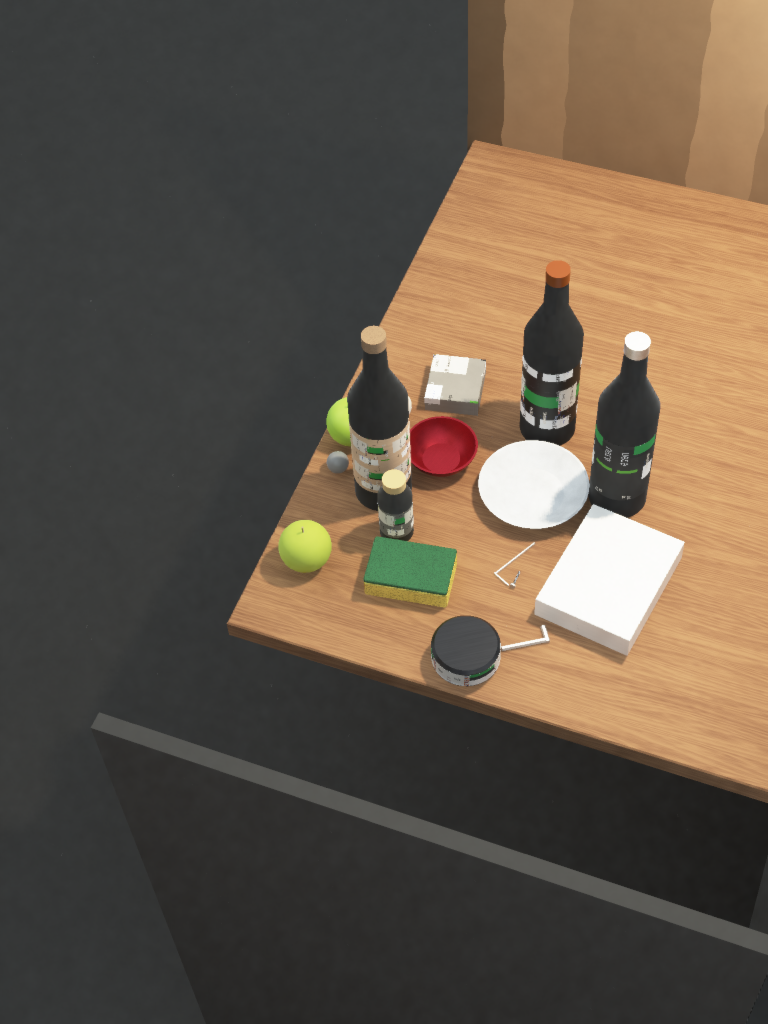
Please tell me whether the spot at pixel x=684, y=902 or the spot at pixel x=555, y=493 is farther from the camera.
the spot at pixel x=684, y=902

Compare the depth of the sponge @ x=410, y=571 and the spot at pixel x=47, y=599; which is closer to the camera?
the sponge @ x=410, y=571

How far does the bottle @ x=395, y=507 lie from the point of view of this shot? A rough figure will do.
2.0 m

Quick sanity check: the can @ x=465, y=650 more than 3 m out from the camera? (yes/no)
no

